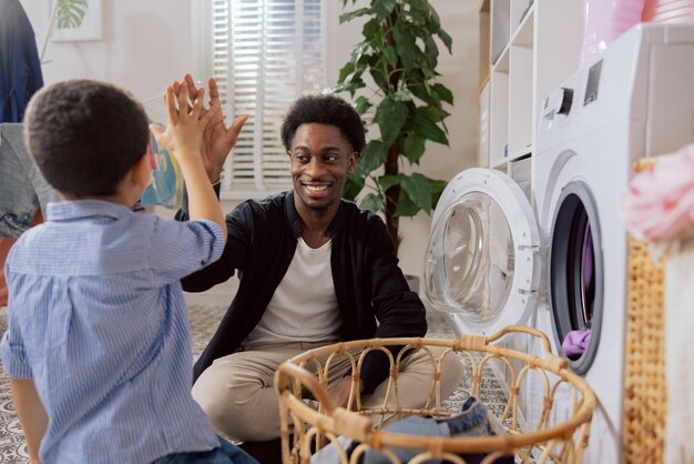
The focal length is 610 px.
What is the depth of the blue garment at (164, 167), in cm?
222.9
